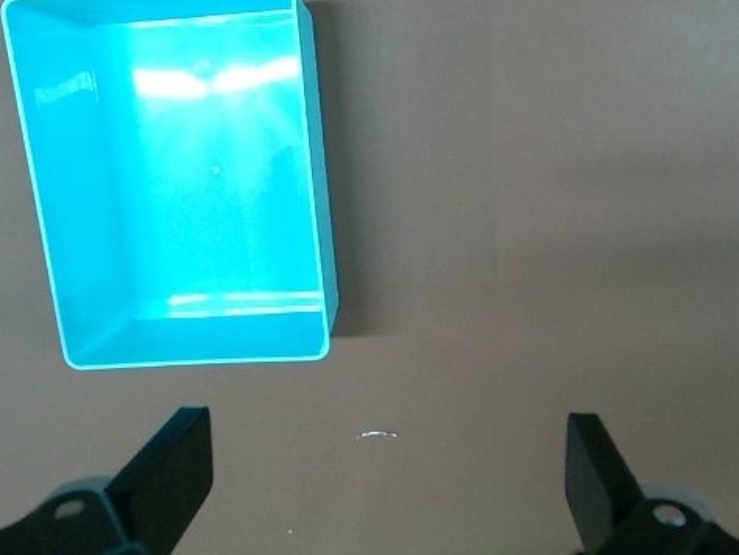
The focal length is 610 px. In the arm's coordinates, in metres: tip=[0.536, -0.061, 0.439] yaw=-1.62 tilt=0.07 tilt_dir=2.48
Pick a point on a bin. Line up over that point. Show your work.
Bin: at (314, 167)
Spot straight below the gripper: (434, 217)
Gap right in the image ~ -0.101 m
Gap up in the image ~ 0.057 m
Image right, in the arm's axes = (cos(yaw), sin(yaw)) = (cos(-1.62), sin(-1.62)) = (-0.049, -0.999)
Image up, in the arm's axes = (-sin(yaw), cos(yaw)) = (0.999, -0.049)
Move = gap right * image right + gap up * image up = -0.101 * (-0.049, -0.999) + 0.057 * (0.999, -0.049) = (0.062, 0.098) m
New position = tip + move = (0.536, -0.061) + (0.062, 0.098) = (0.598, 0.037) m
Distance to move = sqrt(0.062**2 + 0.098**2) = 0.116 m
Lined up already (within 0.02 m)? 0.116 >= 0.02, so no
